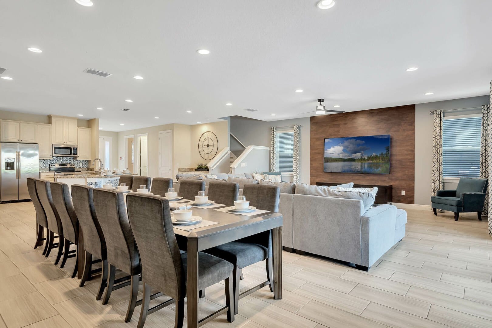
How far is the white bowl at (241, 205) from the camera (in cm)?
231.8
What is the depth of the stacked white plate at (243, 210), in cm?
234.8
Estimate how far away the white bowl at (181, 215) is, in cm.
186.6
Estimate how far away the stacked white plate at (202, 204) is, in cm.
268.9
